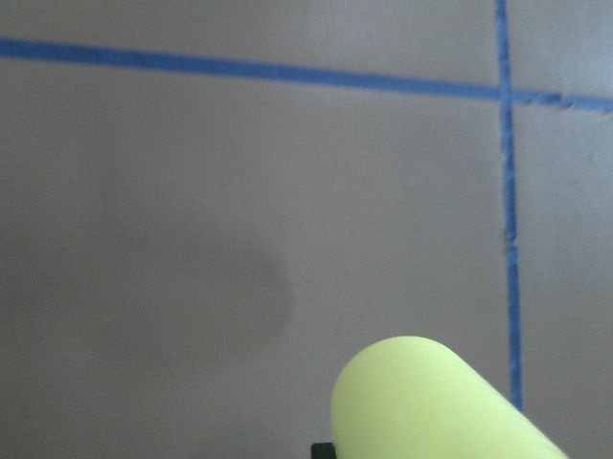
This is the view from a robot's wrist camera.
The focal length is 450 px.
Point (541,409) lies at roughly 0.349 m from the camera.
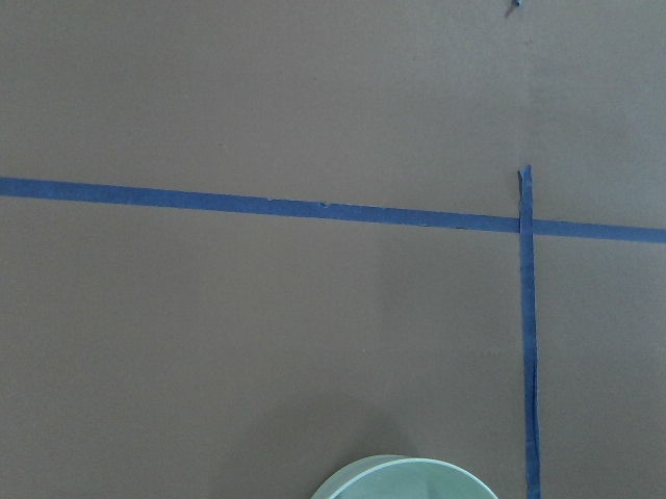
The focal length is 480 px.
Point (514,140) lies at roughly 0.321 m from the camera.
